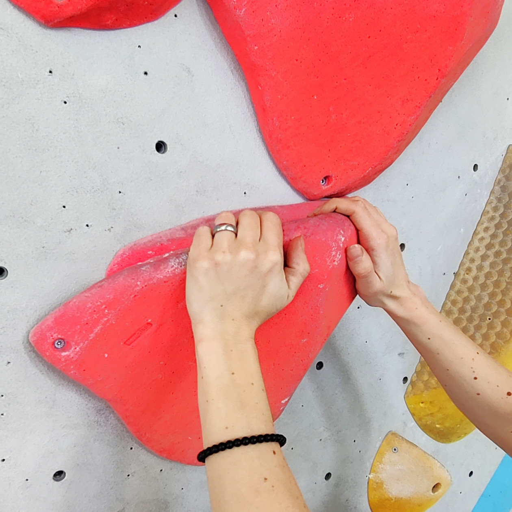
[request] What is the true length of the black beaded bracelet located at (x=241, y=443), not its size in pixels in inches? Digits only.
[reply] 2.9
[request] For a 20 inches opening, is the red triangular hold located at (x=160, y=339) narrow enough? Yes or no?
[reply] Yes.
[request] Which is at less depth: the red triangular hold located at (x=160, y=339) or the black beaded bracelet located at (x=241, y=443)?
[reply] black beaded bracelet
